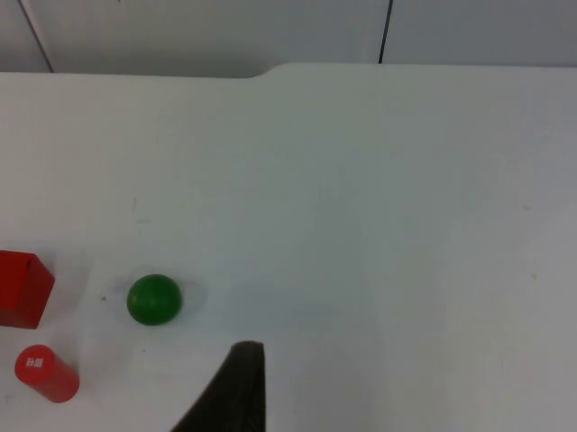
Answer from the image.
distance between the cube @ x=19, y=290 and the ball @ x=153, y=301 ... 10.5 cm
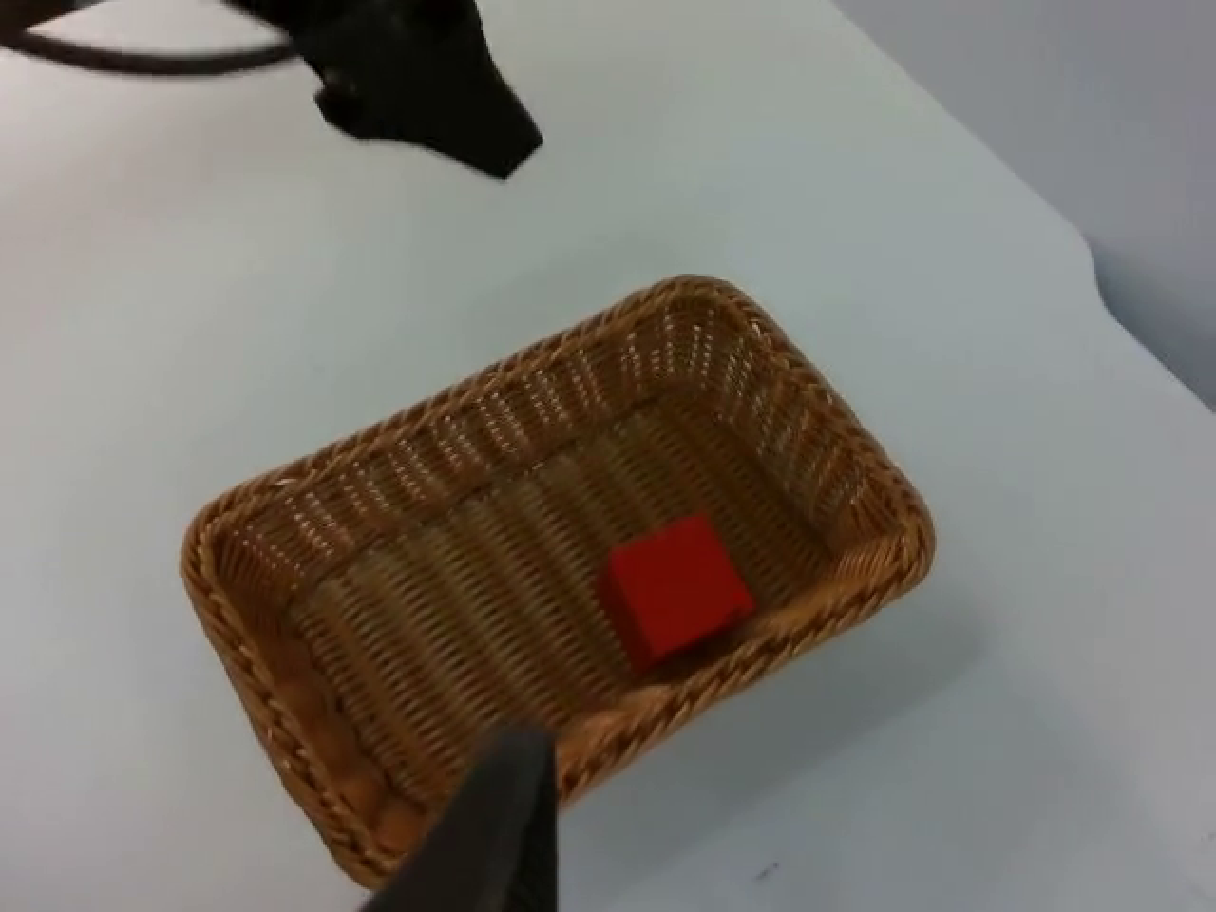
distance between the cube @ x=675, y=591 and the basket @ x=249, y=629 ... 17.9 cm
